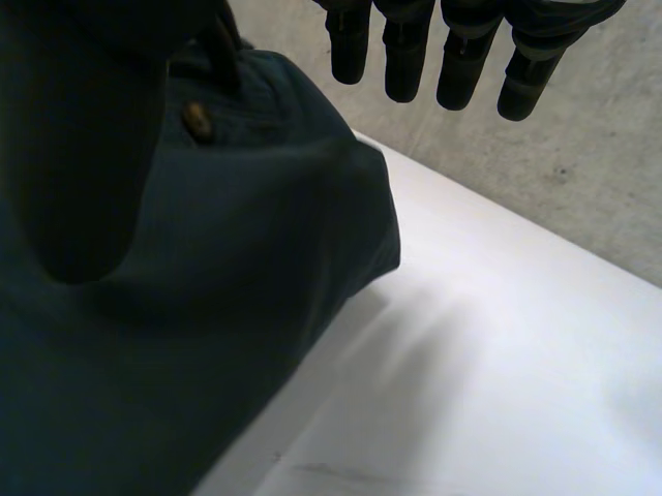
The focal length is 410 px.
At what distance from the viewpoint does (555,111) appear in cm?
52.3

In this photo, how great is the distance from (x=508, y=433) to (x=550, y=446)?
25 millimetres

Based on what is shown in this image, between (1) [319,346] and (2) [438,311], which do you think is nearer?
(1) [319,346]

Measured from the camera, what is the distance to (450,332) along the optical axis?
27.2cm

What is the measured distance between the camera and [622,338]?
34.6 cm

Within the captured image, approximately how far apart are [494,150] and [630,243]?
20.8 cm

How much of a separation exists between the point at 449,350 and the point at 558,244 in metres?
0.351

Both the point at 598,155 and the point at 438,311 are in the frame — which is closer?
the point at 438,311

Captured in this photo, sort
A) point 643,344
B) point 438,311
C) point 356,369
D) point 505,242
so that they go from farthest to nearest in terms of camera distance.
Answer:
point 505,242
point 643,344
point 438,311
point 356,369

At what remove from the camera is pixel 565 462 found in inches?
8.14

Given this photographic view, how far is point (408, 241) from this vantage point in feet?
1.214

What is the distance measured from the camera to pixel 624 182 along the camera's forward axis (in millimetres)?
498

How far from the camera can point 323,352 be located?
0.220 m

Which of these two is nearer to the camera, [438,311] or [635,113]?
[438,311]

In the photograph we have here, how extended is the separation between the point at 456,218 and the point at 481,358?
0.790 ft

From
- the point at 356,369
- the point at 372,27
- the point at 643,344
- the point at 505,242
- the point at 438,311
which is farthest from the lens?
the point at 372,27

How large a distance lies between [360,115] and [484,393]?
55.3 centimetres

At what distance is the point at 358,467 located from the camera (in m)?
0.169

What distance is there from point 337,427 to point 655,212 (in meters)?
0.511

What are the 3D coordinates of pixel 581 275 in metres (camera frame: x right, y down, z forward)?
(0.282, 0.034, 0.448)

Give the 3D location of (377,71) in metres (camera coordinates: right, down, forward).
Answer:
(0.080, -0.279, 0.654)

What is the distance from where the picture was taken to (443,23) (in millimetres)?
578

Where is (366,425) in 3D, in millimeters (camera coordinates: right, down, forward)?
(18, 84, 189)
